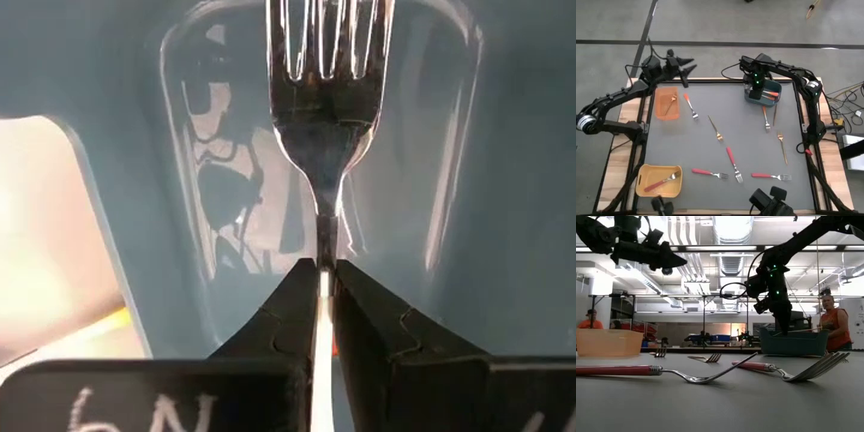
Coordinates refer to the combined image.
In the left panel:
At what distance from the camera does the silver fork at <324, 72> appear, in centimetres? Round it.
That's 9 centimetres.
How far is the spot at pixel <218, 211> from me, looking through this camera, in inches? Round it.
Somewhere near 7 inches.
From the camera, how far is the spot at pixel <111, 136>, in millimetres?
I'd estimate 122 millimetres.
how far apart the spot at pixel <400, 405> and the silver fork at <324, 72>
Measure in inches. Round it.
That's roughly 3 inches.
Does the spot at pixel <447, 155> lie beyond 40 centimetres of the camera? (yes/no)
No.
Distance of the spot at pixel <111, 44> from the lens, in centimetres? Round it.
Close to 12 centimetres.
